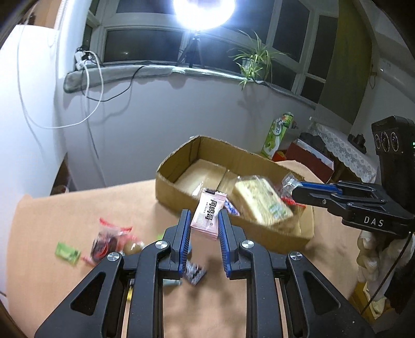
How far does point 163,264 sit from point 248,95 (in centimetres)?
80.3

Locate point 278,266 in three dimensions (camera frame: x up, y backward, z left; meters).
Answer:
(-0.045, -0.061, -0.035)

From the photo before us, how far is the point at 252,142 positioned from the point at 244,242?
92.4 cm

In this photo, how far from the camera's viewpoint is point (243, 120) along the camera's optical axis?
0.80 m

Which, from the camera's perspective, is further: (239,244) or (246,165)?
(246,165)

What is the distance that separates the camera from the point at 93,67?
1.236ft

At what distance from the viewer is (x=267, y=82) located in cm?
68.9

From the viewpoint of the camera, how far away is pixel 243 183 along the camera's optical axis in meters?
0.28

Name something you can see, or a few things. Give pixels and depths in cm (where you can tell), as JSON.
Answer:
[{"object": "table", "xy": [65, 208]}, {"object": "green candy", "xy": [67, 252]}, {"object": "cardboard box", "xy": [195, 200]}, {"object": "red wrapped snack", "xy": [106, 239], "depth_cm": 15.3}, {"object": "pink candy packet", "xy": [208, 213], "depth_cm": 11.7}, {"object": "large bread pack", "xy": [262, 200], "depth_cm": 24.5}]

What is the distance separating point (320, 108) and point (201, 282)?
4.405ft

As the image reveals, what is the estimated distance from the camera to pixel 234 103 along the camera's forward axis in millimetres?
707

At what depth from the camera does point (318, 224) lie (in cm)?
27.6

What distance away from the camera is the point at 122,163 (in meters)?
0.66

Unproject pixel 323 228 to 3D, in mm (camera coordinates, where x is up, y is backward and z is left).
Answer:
(-125, -268, -267)

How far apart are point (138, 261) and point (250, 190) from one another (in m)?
0.23

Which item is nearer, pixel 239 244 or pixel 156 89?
pixel 239 244

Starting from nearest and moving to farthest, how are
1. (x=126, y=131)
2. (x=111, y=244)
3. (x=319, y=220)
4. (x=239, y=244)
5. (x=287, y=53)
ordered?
(x=239, y=244) → (x=111, y=244) → (x=319, y=220) → (x=126, y=131) → (x=287, y=53)

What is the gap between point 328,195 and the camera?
120 mm
